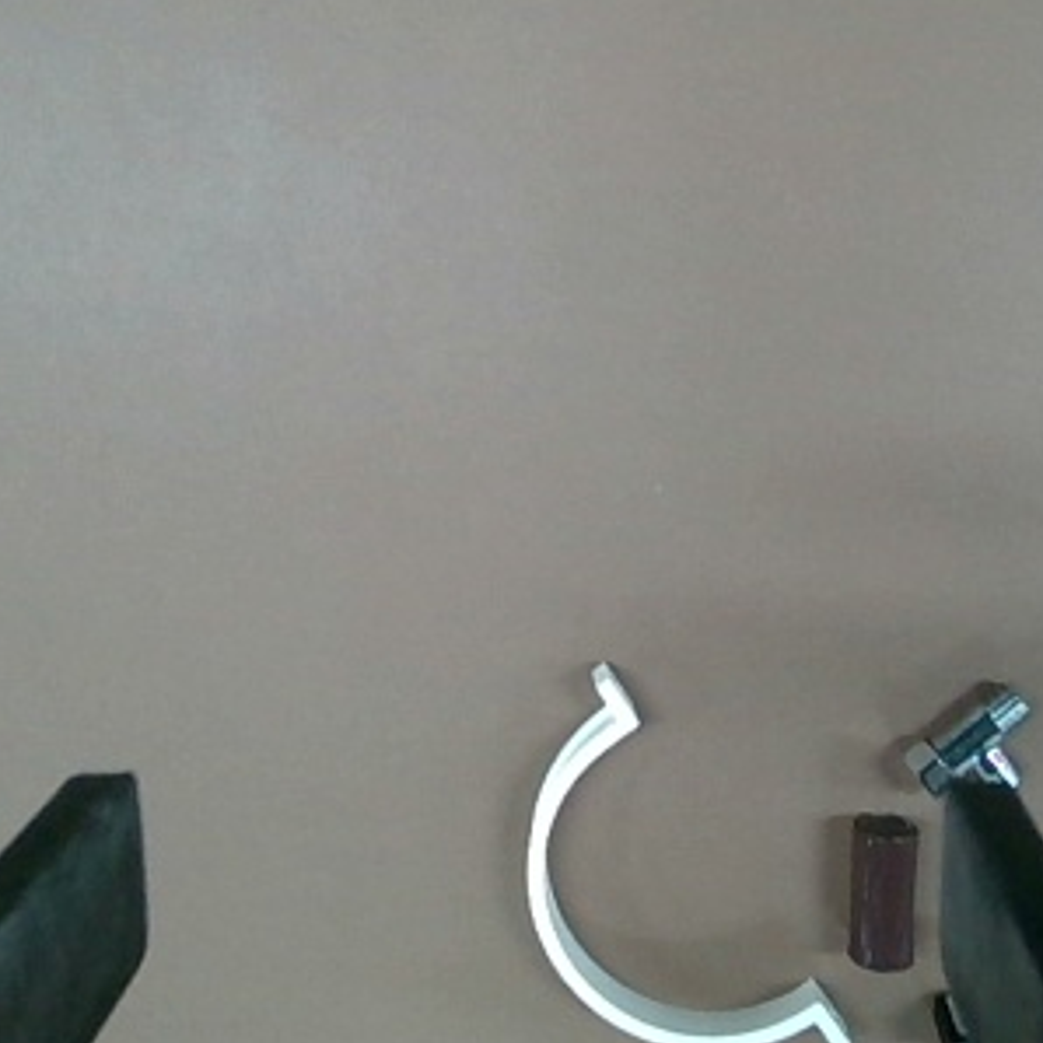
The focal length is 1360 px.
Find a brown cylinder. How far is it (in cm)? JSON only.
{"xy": [883, 838], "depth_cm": 59.7}
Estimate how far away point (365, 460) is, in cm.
61.2
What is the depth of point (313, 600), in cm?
61.2
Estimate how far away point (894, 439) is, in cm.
61.5
